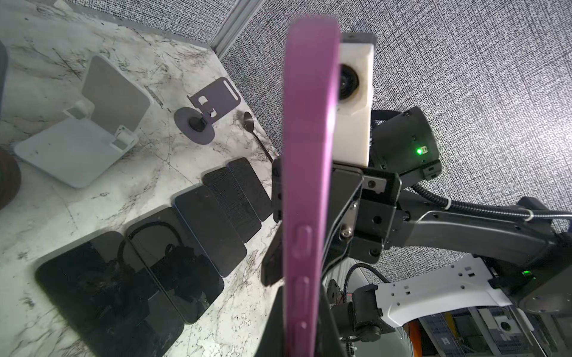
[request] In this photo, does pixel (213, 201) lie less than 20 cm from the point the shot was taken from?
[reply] no
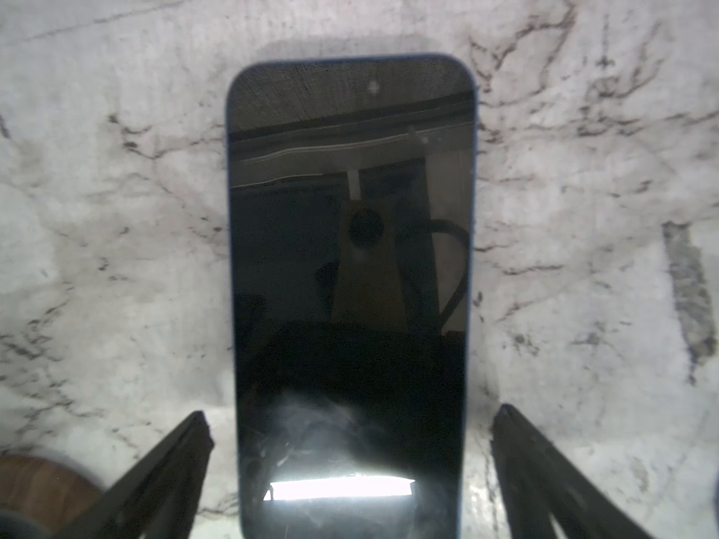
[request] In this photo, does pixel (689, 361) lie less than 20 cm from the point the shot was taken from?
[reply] yes
